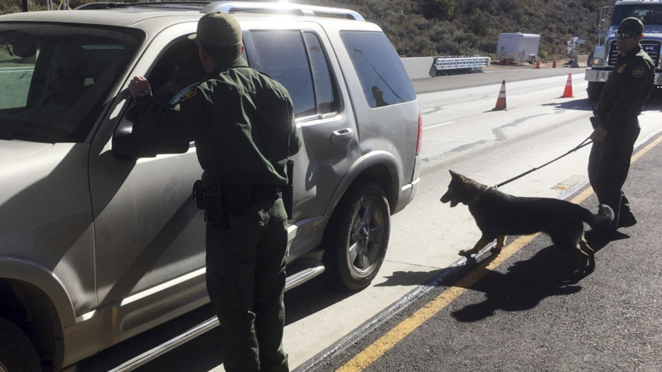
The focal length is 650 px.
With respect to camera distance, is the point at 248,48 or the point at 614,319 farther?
the point at 614,319

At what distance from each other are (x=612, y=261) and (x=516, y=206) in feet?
3.59

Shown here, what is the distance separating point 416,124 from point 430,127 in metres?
9.00

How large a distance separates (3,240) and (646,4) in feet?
72.4

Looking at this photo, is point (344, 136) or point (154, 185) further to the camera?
point (344, 136)

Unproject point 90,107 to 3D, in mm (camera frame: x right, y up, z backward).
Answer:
(-1141, 373, -3109)

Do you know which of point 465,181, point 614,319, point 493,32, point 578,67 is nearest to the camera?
point 614,319

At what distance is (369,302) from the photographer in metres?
4.91

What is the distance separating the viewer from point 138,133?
288 cm

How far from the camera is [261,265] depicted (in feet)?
10.6

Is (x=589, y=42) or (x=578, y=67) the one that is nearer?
(x=578, y=67)

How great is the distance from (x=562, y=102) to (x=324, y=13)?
17.6 metres

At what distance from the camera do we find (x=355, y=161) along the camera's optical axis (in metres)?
4.66

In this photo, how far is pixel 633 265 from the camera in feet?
18.9

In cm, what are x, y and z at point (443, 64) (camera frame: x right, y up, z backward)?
(576, 622, -3347)

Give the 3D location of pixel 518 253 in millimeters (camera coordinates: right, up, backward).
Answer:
(1750, -628, -6113)

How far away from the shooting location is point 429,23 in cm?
5234

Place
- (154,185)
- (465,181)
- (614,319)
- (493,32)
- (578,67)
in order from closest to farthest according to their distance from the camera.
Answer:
(154,185) → (614,319) → (465,181) → (578,67) → (493,32)

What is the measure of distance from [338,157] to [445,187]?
171 inches

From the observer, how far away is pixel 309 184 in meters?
4.21

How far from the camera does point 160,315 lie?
3.29 m

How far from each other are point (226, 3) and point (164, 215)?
1.53 meters

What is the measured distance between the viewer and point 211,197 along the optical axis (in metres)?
2.97
